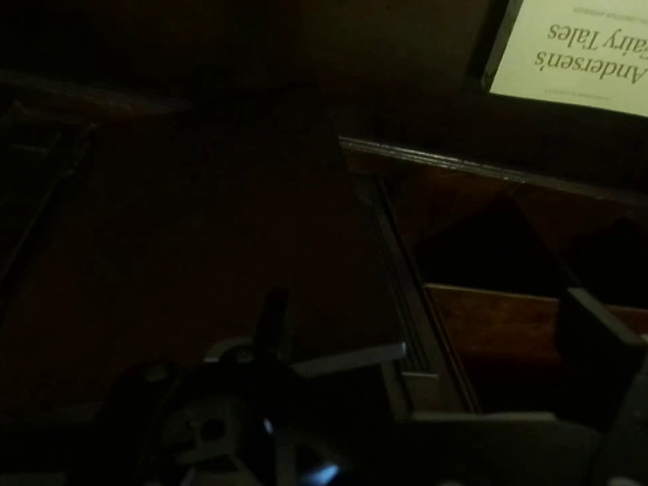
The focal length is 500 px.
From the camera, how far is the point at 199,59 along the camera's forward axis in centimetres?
31.6

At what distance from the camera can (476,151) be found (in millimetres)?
384

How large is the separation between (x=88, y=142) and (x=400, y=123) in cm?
20.8

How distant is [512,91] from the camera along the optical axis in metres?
0.336

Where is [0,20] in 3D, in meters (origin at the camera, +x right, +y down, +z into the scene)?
(-0.186, -0.128, 0.290)

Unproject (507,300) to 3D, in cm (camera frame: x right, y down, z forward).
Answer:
(10.7, 3.4, 28.7)

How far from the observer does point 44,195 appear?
0.253 metres

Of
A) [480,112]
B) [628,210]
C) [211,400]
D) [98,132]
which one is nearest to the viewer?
[211,400]

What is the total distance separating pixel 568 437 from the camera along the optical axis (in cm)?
8.2

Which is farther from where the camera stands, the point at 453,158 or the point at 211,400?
the point at 453,158

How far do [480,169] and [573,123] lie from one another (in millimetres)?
77

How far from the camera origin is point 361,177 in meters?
0.373

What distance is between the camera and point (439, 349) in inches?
10.46

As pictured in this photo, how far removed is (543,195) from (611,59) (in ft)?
0.384

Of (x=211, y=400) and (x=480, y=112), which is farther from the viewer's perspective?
(x=480, y=112)

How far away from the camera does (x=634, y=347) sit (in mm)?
114

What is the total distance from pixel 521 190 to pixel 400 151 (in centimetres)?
11.3

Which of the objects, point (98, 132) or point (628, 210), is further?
point (628, 210)

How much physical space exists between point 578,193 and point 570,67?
0.123m

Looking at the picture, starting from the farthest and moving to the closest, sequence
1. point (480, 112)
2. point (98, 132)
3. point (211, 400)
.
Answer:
point (480, 112) > point (98, 132) > point (211, 400)

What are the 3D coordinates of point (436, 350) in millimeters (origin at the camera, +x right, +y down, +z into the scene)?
(60, 58, 264)

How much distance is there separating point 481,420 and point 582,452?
1.6 cm

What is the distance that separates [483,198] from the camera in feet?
1.332
